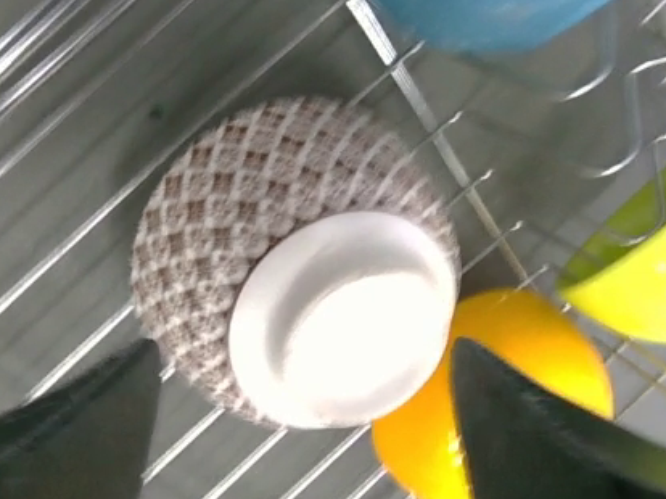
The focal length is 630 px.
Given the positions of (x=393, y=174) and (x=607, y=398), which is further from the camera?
(x=607, y=398)

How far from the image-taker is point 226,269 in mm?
172

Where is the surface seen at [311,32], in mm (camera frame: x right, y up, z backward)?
(-8, 78, -230)

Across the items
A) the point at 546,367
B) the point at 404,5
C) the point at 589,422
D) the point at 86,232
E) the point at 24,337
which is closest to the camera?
the point at 589,422

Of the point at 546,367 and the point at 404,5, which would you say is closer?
the point at 404,5

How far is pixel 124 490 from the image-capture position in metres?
0.122

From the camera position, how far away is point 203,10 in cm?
21.3

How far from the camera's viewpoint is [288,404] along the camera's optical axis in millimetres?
174

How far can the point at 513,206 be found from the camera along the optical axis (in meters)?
0.294

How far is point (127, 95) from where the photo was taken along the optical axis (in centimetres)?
21.2

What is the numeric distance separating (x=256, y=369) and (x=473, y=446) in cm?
6.4

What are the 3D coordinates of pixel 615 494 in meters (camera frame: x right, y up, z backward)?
(0.032, -0.028, -0.070)

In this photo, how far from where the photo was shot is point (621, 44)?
28.3 centimetres

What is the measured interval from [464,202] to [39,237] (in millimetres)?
174

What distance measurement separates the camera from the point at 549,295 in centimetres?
31.2

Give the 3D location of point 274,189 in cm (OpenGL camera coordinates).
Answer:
(-1.6, 1.7, -17.5)

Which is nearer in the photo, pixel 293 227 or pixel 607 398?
pixel 293 227

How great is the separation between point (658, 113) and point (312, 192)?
0.707 ft

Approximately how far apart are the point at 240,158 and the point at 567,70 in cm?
16.9

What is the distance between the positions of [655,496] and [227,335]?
0.123 m

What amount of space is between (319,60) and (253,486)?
0.195m

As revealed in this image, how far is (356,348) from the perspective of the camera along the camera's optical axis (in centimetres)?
16.8

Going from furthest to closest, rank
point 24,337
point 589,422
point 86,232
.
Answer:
1. point 24,337
2. point 86,232
3. point 589,422
